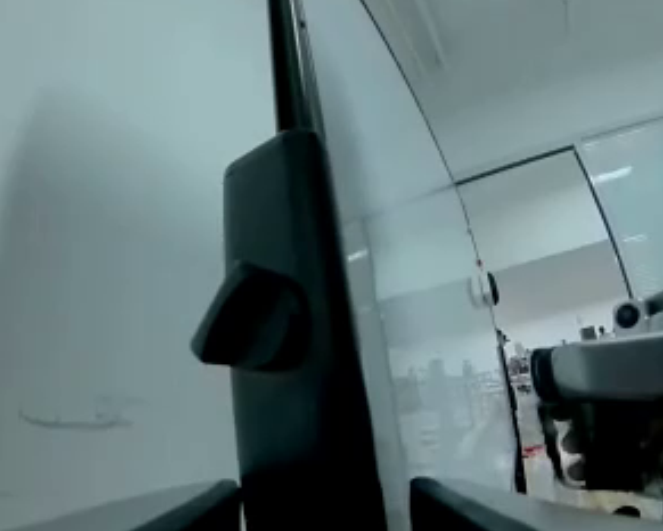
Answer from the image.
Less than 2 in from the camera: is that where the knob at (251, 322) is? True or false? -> false
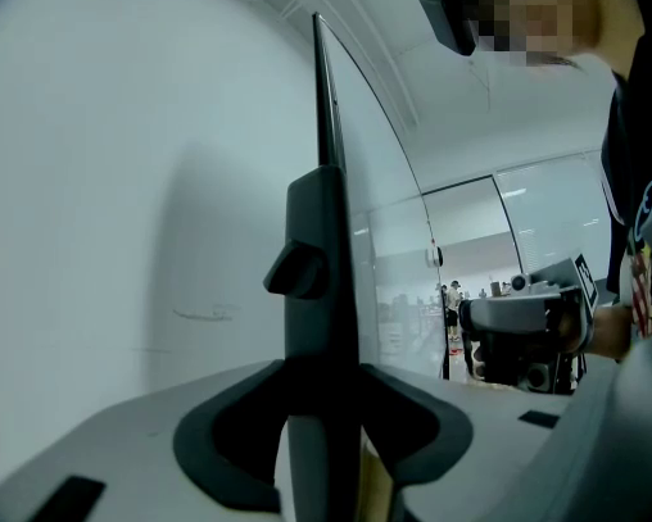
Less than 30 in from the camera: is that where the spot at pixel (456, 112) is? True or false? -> false
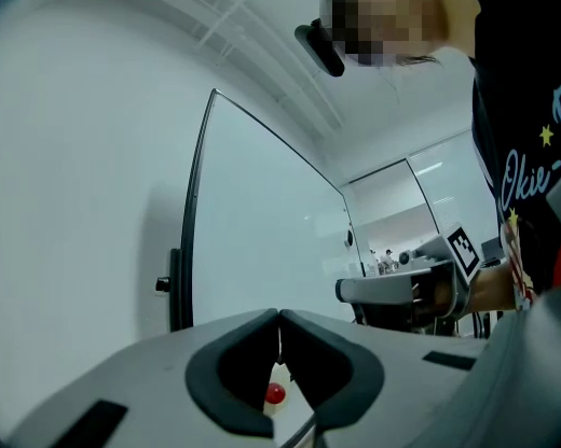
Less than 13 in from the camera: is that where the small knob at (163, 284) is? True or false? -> true
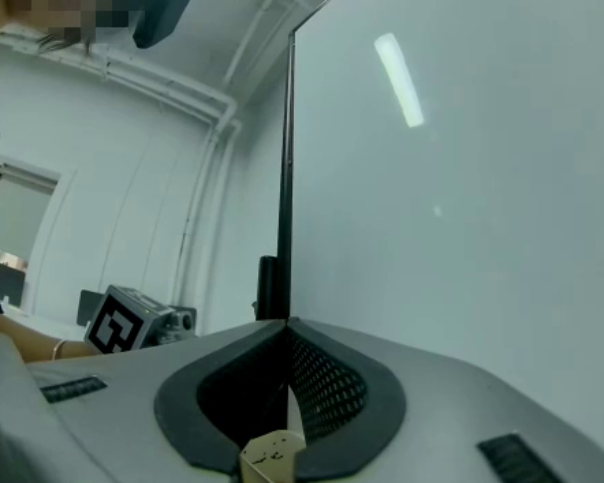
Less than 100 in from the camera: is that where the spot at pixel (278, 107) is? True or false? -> true
